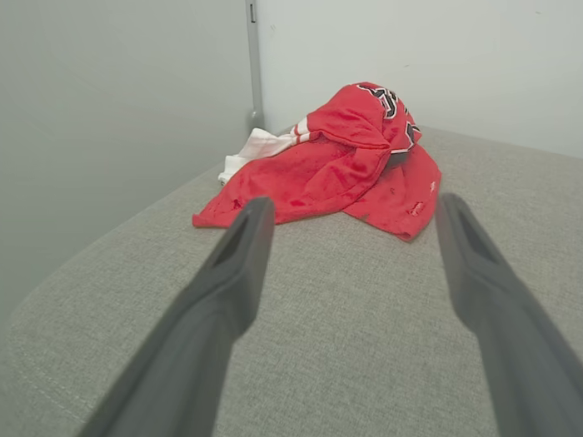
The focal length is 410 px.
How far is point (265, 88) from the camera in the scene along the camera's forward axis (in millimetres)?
924

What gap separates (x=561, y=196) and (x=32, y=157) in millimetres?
639

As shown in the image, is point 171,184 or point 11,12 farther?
point 171,184

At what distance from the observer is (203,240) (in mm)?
359

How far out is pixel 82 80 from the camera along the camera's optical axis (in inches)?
23.76

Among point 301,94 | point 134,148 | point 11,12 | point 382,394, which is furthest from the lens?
point 301,94

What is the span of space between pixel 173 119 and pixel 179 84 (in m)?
0.06

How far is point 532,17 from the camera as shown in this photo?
556 mm

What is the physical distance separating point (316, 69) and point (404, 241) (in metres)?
0.60

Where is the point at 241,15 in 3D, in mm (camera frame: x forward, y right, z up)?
(802, -101, 402)

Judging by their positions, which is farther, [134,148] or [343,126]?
[134,148]

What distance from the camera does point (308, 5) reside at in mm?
762

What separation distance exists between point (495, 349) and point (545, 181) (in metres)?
0.40

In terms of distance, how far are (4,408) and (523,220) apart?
394 mm

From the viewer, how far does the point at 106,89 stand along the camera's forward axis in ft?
2.08

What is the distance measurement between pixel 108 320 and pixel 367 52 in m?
0.64

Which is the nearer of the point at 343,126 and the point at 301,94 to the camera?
the point at 343,126

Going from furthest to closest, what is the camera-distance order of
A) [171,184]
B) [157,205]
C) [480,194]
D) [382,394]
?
[171,184] → [157,205] → [480,194] → [382,394]

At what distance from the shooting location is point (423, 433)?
0.21 metres

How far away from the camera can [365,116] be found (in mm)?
386

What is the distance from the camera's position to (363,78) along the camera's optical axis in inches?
30.32

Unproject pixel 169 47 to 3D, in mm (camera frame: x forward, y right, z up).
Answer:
(697, -201, 285)

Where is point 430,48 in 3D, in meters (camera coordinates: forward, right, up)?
(0.671, 0.243, 0.303)
